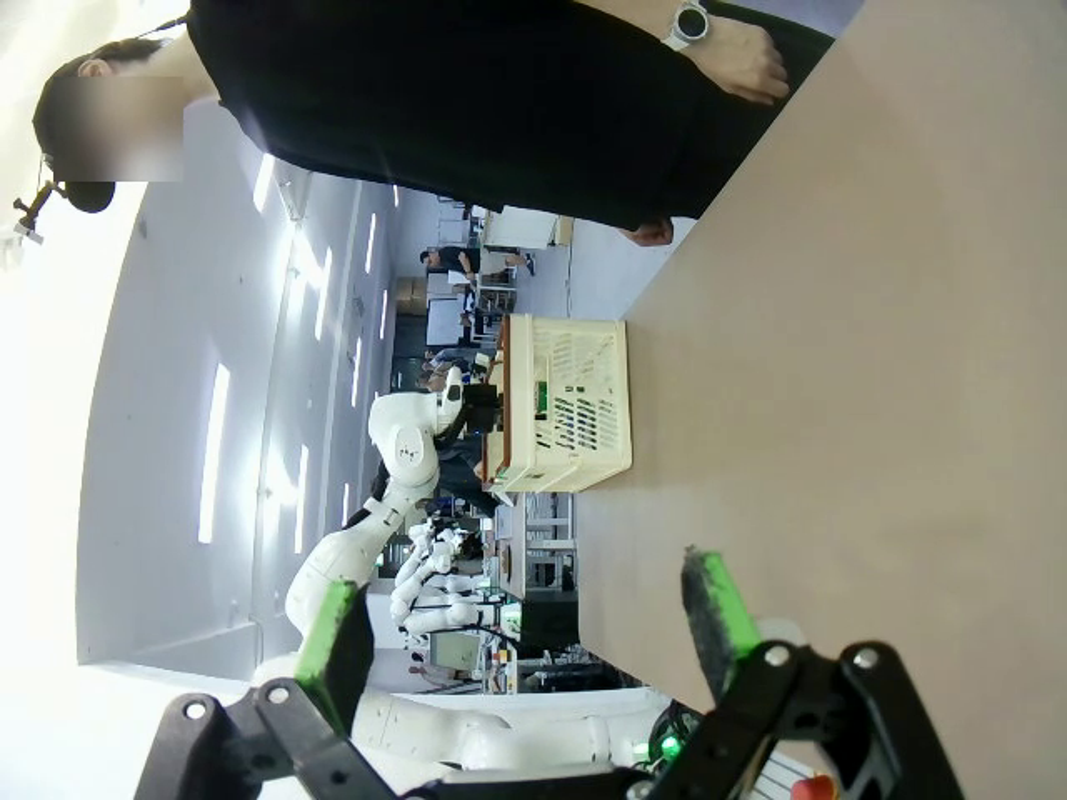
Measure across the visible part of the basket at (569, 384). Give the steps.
Actual size ~ 17.5 cm
Edges: (509, 402), (629, 411)
Size in the image = sqrt((629 - 509)**2 + (411 - 402)**2) = 120 px
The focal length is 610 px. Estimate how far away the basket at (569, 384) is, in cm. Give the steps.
Distance from the camera = focal length * actual size / size in the image = 610 * 17.5 / 120 = 89.0 cm
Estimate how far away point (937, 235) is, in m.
0.294
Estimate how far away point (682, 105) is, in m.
0.569
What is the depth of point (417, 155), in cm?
62.1
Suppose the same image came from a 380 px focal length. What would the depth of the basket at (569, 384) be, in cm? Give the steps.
Distance from the camera = focal length * actual size / size in the image = 380 * 17.5 / 120 = 55.4 cm
